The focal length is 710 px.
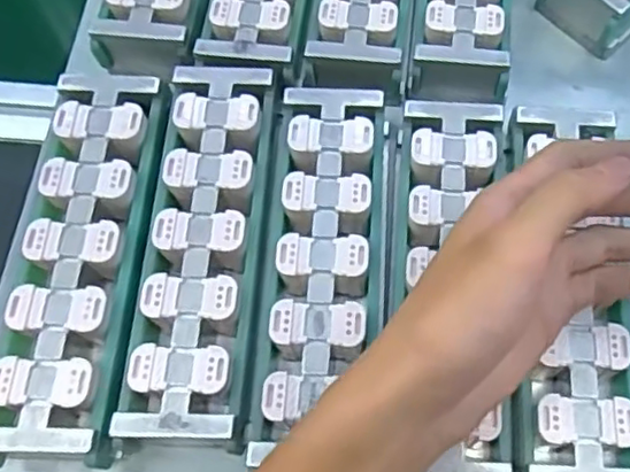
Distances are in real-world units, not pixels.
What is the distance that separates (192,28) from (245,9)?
0.104 ft

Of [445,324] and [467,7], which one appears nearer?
[445,324]

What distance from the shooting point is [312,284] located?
1.112 feet

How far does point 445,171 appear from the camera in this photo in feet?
1.160

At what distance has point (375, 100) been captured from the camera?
37.4 centimetres

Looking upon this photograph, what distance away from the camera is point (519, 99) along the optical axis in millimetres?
411

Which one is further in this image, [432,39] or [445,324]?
[432,39]

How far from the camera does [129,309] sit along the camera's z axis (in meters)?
0.351

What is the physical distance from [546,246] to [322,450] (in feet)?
0.344

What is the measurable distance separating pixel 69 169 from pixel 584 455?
11.01 inches

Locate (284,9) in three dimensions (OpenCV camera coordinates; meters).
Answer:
(-0.015, -0.128, 0.395)

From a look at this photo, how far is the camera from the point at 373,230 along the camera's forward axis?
356 millimetres

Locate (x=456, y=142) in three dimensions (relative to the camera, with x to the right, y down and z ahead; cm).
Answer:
(7.5, -4.9, 35.8)

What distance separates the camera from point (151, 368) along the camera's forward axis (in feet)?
1.084

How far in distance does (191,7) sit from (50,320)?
18.8cm

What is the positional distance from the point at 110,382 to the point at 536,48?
309 millimetres

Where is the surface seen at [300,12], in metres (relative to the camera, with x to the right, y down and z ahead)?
(-0.007, -0.131, 0.408)

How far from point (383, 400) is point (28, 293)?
0.616ft

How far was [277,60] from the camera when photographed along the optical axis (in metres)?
0.387

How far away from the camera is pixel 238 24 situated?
395 mm
